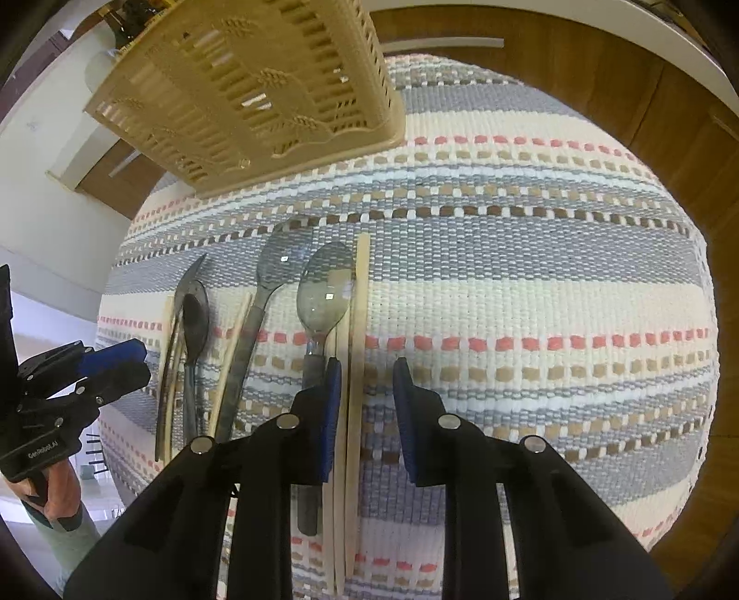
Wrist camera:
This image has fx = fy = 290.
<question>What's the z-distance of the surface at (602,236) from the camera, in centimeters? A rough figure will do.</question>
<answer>12 centimeters</answer>
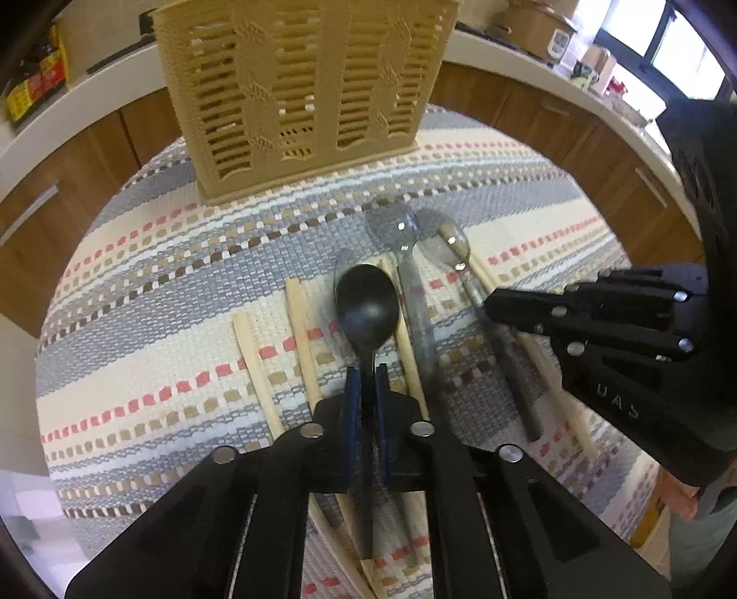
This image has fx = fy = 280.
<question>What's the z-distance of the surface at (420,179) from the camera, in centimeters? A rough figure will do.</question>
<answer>21 centimeters</answer>
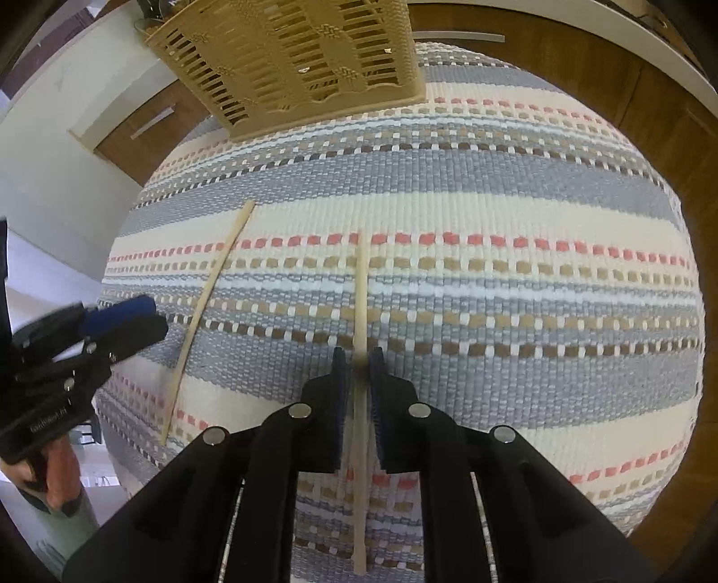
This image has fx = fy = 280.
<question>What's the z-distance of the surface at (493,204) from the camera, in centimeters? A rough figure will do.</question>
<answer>14 centimeters</answer>
